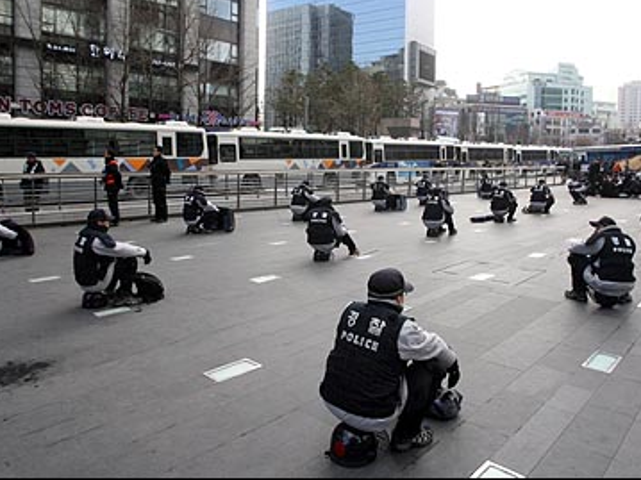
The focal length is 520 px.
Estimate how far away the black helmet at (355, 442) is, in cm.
285.2
